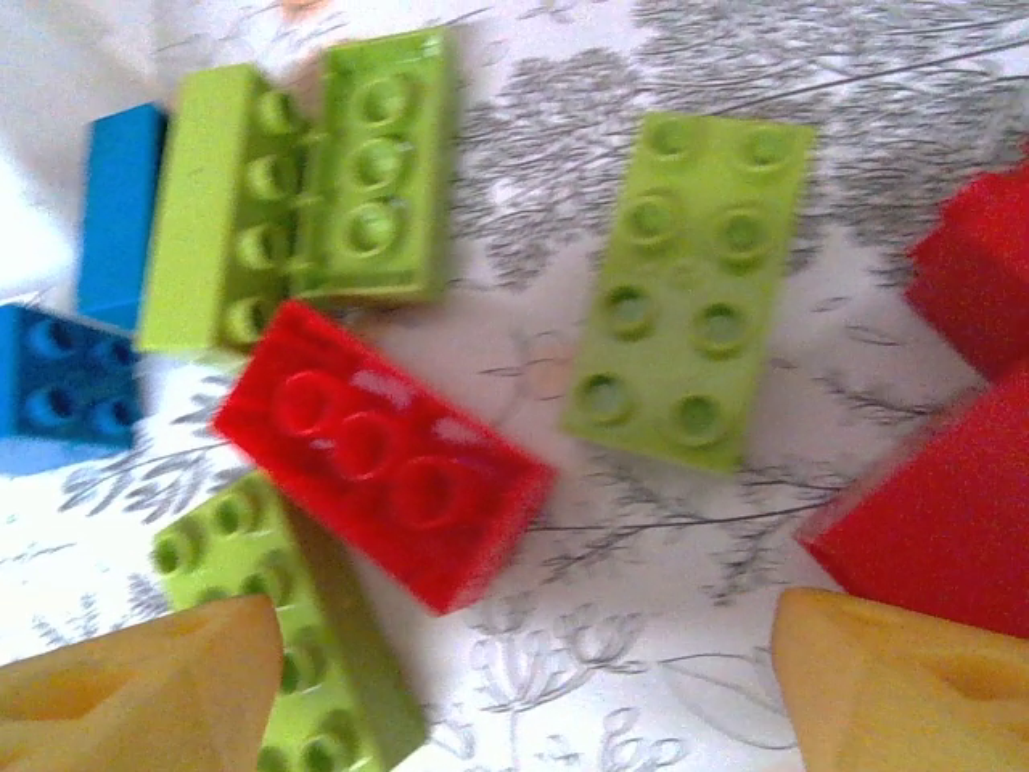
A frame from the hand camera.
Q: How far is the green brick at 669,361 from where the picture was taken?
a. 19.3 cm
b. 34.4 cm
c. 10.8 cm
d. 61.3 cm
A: c.
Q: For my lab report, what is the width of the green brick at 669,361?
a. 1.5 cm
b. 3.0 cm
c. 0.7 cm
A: b.
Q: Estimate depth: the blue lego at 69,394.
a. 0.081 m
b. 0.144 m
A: b.
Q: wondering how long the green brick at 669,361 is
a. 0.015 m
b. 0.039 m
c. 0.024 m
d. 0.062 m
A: d.
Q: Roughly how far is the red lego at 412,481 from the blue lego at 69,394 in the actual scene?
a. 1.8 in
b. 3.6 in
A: b.
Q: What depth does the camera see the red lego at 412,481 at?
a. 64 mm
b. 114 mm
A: b.
